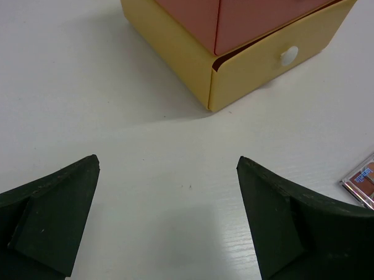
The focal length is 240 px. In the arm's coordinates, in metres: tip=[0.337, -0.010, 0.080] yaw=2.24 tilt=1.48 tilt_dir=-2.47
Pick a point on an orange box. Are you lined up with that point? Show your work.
Orange box: pixel (225, 21)
Where the gripper would land if it went straight down: (175, 203)
Offset right in the image ~ 0.044 m
Offset up in the image ~ 0.096 m
Image right, in the arm's axes = (cos(yaw), sin(yaw)) = (cos(2.24), sin(2.24)) = (-0.620, 0.784)
Image up, in the arm's axes = (-sin(yaw), cos(yaw)) = (-0.784, -0.620)
Move = offset right * image right + offset up * image up = 0.044 * (-0.620, 0.784) + 0.096 * (-0.784, -0.620) = (-0.103, -0.025) m
Target = tip + move = (0.337, -0.010) + (-0.103, -0.025) = (0.234, -0.035) m
Distance to move = sqrt((-0.103)**2 + (-0.025)**2) = 0.106 m
Lined up (within 0.02 m)? 0.106 >= 0.02, so no
